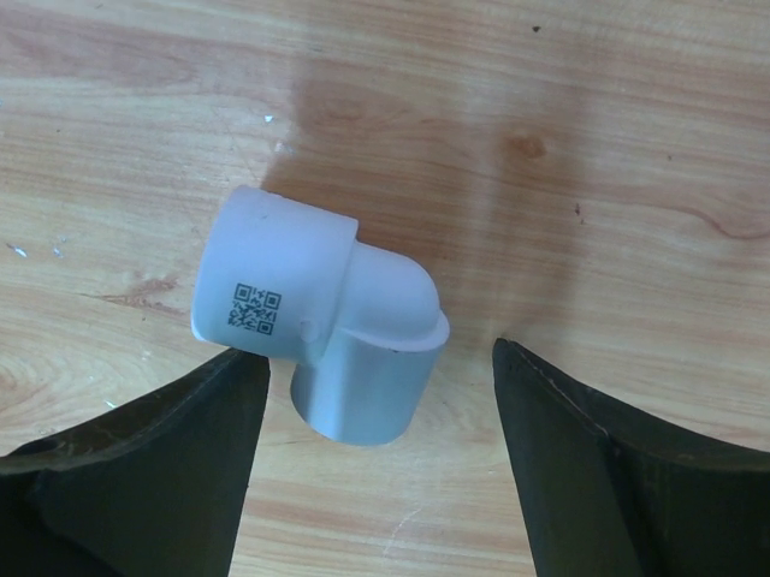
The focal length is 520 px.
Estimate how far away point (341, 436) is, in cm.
12.7
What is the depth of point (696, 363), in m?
0.149
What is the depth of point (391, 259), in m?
0.118
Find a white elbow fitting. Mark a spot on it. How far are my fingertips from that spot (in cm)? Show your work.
Where the fingertips would meet: pixel (366, 348), depth ≈ 14.9 cm
White elbow fitting: pixel (308, 297), depth ≈ 10.8 cm
Forward = object depth - fingertip depth = 10.8 - 14.9 = -4.1 cm
Right of the fingertips ≈ -1.0 cm
Down from the fingertips ≈ -1.5 cm
Straight-line distance = √(forward² + right² + down²) = √((-4.1)² + (-1.0)² + (-1.5)²) = 4.5 cm
